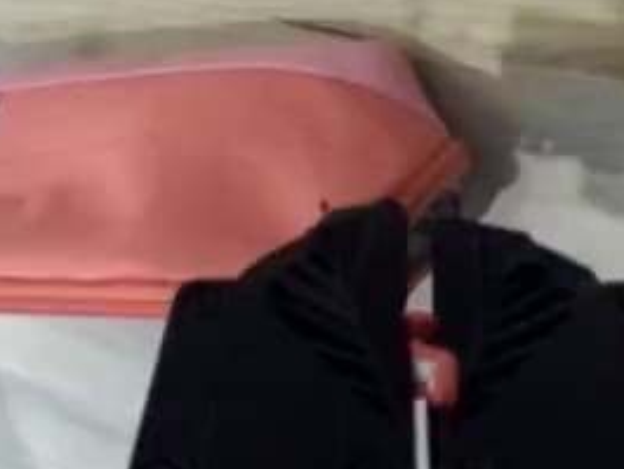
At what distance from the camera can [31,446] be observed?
52.7cm

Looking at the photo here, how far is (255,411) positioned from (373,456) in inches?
0.72

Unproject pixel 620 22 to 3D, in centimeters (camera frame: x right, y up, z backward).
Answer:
(8.2, 5.6, -21.9)

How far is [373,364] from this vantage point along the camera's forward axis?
0.446 ft

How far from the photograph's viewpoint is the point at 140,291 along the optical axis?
23.8cm

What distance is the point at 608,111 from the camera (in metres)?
0.234

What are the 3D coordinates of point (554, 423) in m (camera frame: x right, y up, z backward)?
(0.034, -0.026, -0.119)

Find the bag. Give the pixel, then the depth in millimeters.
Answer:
(147, 185), 252 millimeters

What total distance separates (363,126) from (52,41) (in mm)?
160

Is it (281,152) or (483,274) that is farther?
(281,152)

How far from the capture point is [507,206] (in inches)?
10.58

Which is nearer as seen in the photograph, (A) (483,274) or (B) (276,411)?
(B) (276,411)

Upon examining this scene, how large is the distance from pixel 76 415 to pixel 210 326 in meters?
0.365

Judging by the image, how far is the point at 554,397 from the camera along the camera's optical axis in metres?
0.123

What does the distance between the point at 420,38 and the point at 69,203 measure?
0.374ft

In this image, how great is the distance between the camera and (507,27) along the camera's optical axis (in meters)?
0.237

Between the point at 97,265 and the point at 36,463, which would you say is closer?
the point at 97,265

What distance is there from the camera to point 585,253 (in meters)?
0.262
